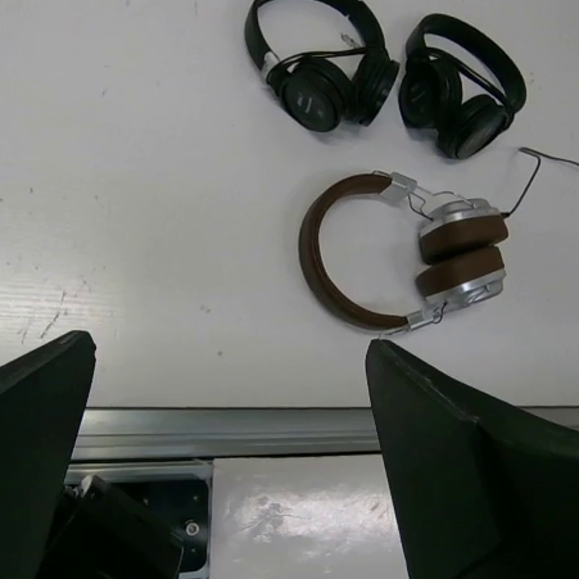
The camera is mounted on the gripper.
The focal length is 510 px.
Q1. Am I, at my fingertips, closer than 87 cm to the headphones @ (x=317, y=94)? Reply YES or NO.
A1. YES

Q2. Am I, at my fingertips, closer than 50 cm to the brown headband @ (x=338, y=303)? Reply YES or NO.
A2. YES

